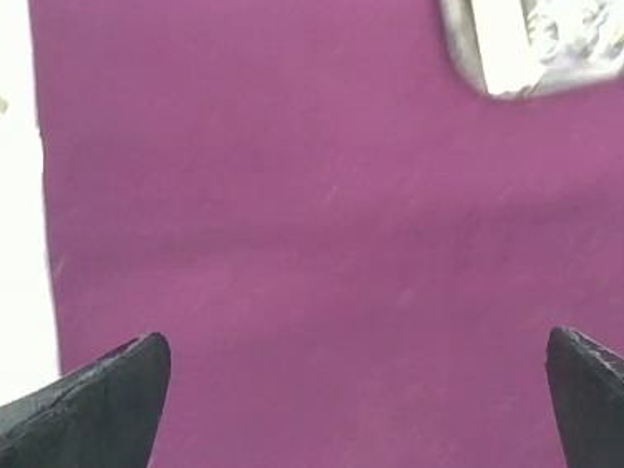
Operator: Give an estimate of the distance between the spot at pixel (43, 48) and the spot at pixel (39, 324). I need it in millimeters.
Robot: 124 mm.
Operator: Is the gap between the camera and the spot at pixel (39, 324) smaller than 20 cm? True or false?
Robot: False.
